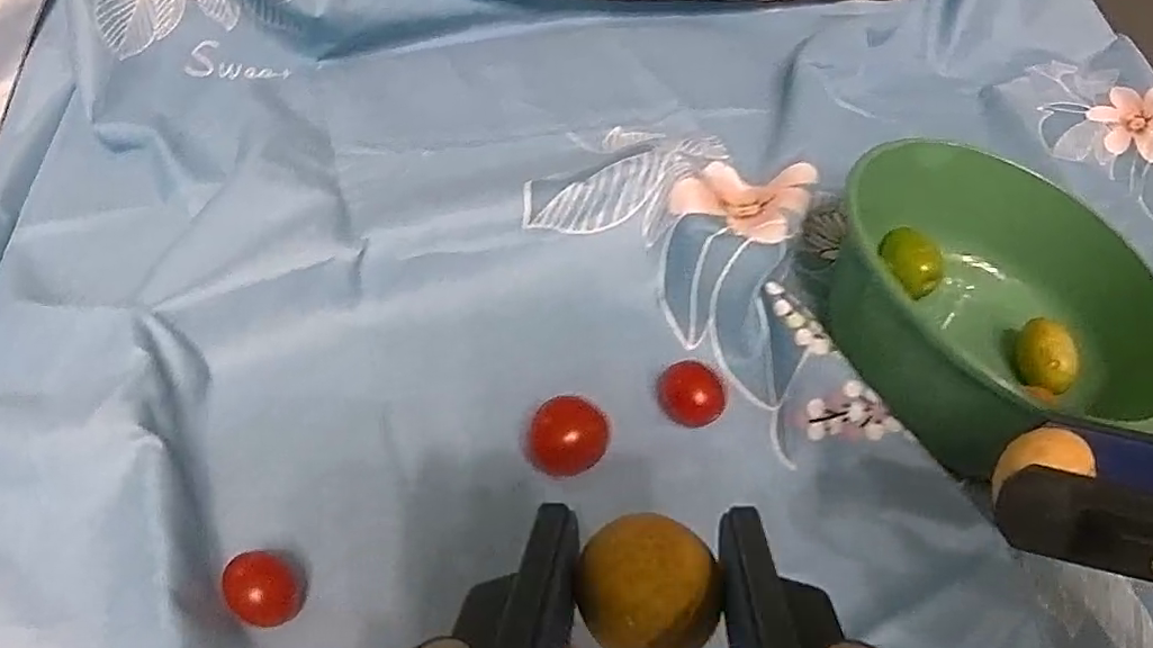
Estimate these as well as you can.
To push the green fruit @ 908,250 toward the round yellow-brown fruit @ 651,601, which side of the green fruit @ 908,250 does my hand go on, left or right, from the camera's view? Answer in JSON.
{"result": "right"}
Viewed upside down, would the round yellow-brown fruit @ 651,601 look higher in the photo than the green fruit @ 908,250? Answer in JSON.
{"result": "yes"}
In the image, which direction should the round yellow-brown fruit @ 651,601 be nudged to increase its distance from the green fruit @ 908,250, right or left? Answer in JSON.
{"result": "left"}
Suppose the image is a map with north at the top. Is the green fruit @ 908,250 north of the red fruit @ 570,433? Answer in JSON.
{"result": "yes"}
